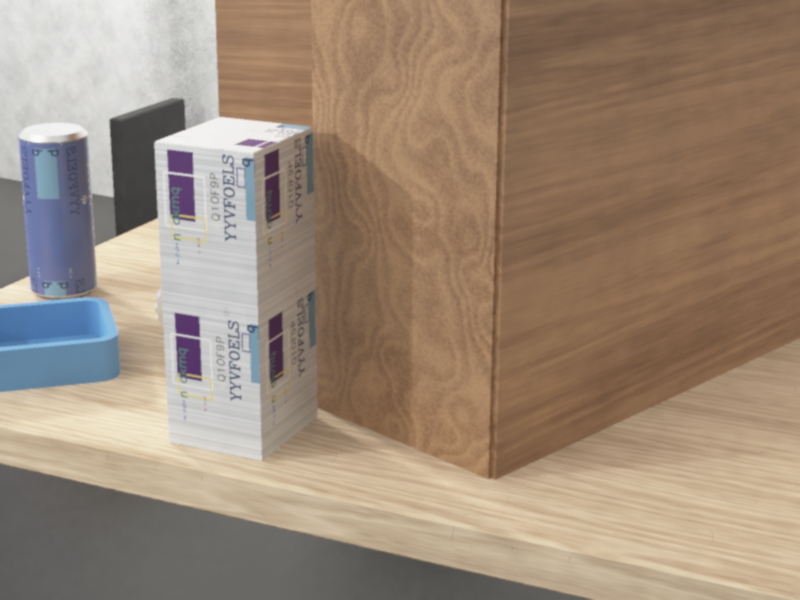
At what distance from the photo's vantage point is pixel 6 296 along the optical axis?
1220 mm

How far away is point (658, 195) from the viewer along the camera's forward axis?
0.960 m

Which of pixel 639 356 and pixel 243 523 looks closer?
pixel 639 356

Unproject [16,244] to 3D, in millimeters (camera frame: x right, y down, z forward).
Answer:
(-1051, -152, 4163)

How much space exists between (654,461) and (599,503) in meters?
0.070

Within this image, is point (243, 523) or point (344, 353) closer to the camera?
point (344, 353)

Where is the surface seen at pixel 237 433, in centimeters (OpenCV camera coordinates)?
(-10.0, 8.2, 93.1)

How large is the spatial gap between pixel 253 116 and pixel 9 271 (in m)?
2.794

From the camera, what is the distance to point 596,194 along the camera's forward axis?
0.913 m

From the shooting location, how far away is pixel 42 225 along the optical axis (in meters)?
1.187

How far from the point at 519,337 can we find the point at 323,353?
0.157 meters

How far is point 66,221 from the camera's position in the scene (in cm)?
118.8

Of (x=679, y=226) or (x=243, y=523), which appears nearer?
(x=679, y=226)

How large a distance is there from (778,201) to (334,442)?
364 mm

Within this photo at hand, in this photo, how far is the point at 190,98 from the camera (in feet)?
14.350

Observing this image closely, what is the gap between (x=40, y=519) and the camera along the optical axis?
2.637m

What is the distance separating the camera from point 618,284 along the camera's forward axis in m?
0.952

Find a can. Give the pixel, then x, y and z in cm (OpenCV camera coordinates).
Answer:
(58, 210), at (-26.6, -7.0, 118.3)
